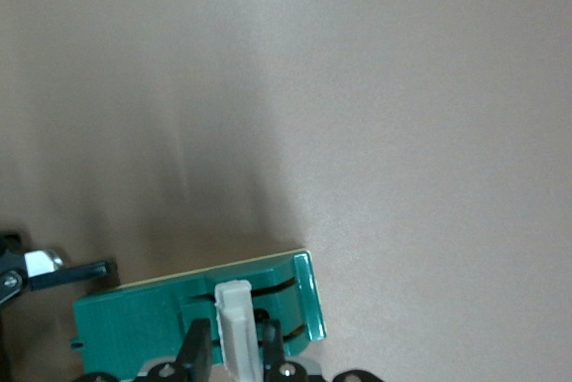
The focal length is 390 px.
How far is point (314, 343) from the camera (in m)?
0.212
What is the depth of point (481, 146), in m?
0.213
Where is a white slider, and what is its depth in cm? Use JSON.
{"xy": [236, 332], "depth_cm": 15.1}
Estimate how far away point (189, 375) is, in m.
0.125
